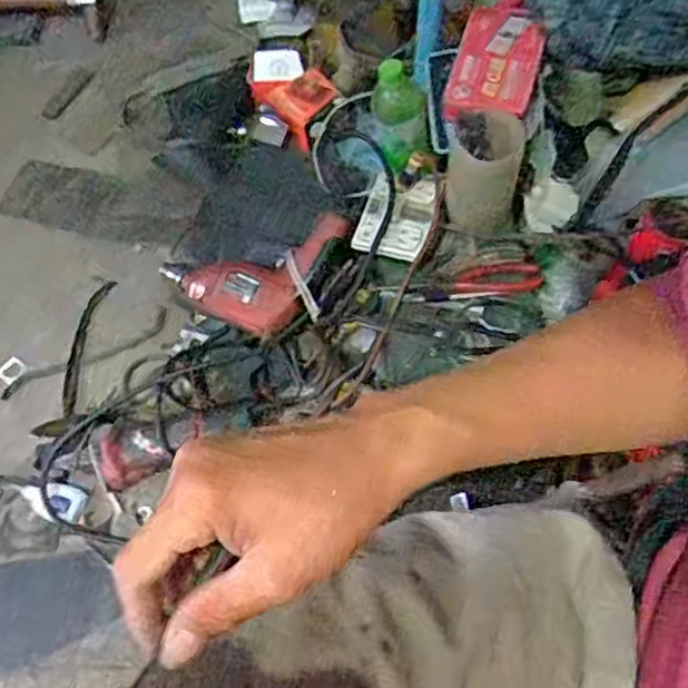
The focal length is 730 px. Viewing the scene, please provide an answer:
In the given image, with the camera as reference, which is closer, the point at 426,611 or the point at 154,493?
the point at 426,611

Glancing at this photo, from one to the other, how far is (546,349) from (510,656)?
163mm

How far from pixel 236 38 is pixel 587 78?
0.54 metres

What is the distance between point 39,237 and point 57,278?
83mm

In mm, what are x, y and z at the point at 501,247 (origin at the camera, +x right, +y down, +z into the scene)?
(177, -108, 814)

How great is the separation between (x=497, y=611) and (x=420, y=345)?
376 mm

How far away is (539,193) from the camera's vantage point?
821 millimetres

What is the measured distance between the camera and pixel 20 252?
1.02 m

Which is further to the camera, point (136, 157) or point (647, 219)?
point (136, 157)

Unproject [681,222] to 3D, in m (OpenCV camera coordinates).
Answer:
(0.357, -0.129, 0.763)

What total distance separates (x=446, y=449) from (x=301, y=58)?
2.624ft

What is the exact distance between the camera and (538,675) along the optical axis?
14.96 inches

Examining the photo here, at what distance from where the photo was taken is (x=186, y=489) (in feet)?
0.98

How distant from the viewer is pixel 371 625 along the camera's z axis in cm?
38.1

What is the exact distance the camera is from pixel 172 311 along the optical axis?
3.141 ft

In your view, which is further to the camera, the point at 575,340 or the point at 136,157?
the point at 136,157

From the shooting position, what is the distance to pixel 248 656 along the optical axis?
1.150 ft

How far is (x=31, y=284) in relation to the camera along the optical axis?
0.99 meters

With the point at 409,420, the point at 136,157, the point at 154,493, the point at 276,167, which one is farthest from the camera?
the point at 136,157

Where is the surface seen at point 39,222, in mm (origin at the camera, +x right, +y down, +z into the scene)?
(-429, -172, 1029)

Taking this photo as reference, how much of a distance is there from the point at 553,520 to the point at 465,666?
0.11 metres

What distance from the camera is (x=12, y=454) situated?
0.88 metres

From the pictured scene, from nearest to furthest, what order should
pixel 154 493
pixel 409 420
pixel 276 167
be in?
pixel 409 420 → pixel 154 493 → pixel 276 167
